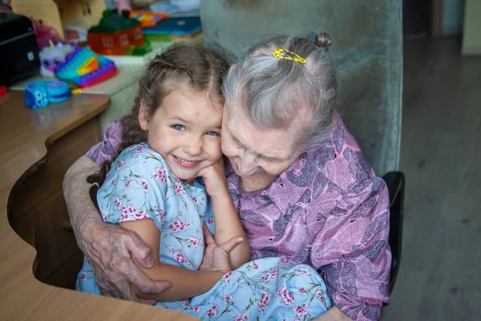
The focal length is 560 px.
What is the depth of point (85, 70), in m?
2.246
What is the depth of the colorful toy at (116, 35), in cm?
260.5
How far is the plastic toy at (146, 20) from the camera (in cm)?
287.5
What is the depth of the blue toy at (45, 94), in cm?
208.0
